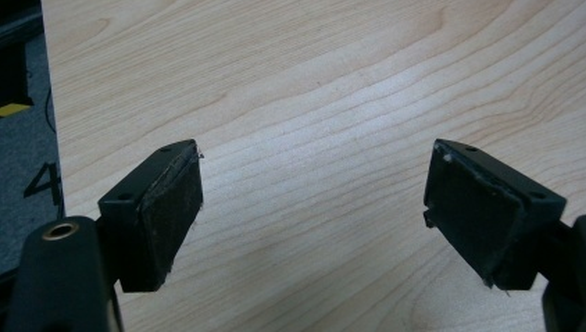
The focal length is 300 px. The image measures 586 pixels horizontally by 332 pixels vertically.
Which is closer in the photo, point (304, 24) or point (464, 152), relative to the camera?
point (464, 152)

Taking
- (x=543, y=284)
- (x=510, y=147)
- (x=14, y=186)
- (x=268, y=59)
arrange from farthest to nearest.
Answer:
(x=14, y=186), (x=268, y=59), (x=510, y=147), (x=543, y=284)

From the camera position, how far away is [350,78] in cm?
15.8

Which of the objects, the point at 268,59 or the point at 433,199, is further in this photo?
the point at 268,59

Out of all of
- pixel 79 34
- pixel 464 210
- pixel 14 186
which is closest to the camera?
pixel 464 210

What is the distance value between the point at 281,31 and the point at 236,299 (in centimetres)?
14.5

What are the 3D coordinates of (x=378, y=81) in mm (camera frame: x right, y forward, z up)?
(44, 156, 44)

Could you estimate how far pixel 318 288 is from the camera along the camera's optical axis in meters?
0.12

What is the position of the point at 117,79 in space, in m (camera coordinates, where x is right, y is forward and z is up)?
(-0.099, 0.170, 0.049)

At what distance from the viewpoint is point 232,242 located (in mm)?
126

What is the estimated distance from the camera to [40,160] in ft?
2.56

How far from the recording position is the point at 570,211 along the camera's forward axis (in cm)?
12.1

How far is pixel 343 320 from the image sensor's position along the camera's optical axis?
11.1 centimetres

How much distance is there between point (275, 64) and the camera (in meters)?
0.17

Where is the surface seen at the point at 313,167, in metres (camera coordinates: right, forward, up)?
(0.009, 0.138, -0.001)

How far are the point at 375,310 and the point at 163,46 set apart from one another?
17.8 cm

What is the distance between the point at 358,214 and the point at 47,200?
0.88 metres

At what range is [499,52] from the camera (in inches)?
6.26

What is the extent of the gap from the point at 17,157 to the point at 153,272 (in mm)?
997

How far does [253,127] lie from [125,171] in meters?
0.07

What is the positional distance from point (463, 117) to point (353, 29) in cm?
7.8

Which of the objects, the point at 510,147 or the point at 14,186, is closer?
the point at 510,147

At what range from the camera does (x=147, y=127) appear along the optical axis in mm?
154
